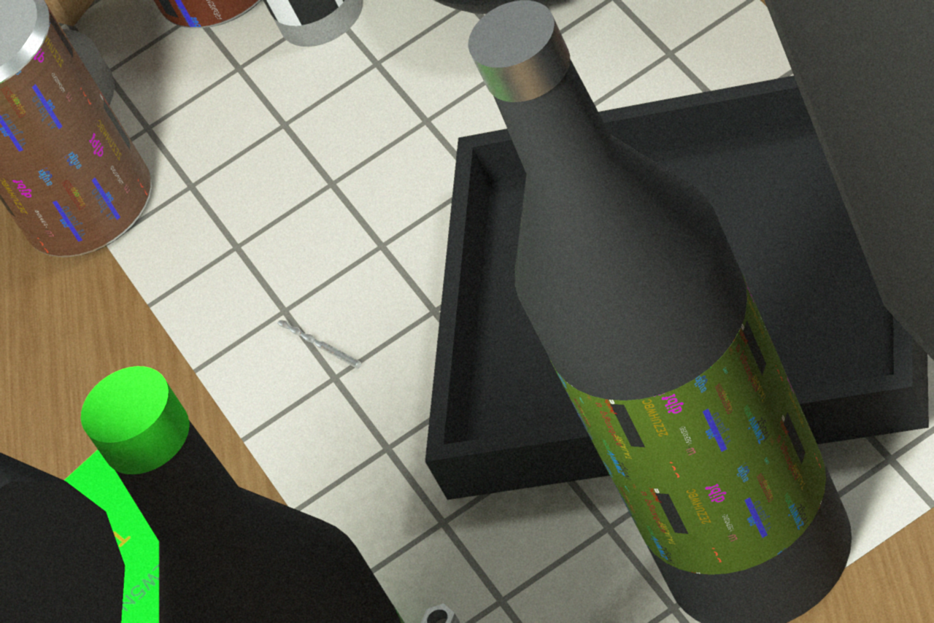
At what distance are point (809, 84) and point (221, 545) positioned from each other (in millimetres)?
252

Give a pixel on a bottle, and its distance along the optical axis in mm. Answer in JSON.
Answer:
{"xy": [660, 346], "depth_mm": 1156}

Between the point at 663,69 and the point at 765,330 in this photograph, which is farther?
the point at 663,69

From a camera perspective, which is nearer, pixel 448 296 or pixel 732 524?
pixel 732 524

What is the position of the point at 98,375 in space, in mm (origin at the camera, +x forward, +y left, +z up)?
(1494, 166, -29)

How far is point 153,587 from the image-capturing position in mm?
1388

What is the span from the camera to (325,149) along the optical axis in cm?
153.7

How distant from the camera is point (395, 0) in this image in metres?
1.586

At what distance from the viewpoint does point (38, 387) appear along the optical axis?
1.502 metres

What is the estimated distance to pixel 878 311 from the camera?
4.456 feet

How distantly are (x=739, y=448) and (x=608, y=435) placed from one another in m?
0.048

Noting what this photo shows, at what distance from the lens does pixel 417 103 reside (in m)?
1.536

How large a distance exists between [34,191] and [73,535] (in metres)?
0.592

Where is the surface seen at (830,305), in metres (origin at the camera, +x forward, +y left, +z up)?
(1.369, -0.150, 0.003)

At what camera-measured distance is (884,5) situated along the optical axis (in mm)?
967

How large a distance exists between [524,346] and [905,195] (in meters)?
0.351

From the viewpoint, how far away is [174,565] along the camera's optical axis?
3.562 feet

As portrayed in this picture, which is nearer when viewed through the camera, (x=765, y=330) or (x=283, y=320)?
(x=765, y=330)
